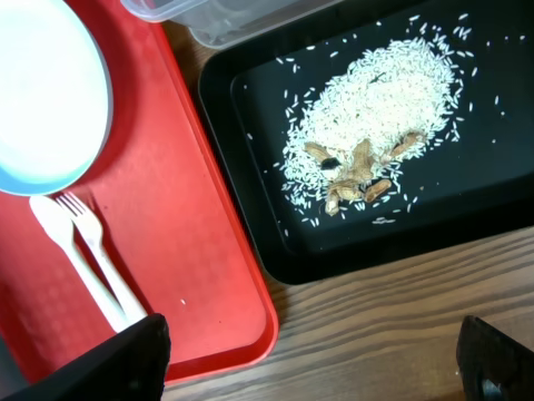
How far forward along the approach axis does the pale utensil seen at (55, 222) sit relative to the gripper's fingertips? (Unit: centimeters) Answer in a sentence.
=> Moving straight along its axis, the tool tip reaches the level of the pale utensil seen at (55, 222) after 22.9cm.
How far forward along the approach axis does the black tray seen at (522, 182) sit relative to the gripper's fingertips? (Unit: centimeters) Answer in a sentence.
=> Moving straight along its axis, the tool tip reaches the level of the black tray seen at (522, 182) after 19.4cm.
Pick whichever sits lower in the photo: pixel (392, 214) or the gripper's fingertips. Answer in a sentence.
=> The gripper's fingertips are lower in the photo.
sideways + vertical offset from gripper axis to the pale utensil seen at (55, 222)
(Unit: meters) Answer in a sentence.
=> To line the gripper up with the pale utensil seen at (55, 222) in its own frame, it should move 0.248m left and 0.091m down.
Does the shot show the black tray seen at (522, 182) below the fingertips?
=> No.
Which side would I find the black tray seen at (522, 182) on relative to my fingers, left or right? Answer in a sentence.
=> Compared with the jaws, the black tray seen at (522, 182) is off to the right.
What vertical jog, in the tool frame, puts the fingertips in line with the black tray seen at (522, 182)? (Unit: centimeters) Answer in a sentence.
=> In the tool frame, the vertical correction needed to align with the black tray seen at (522, 182) is 3.4cm down.
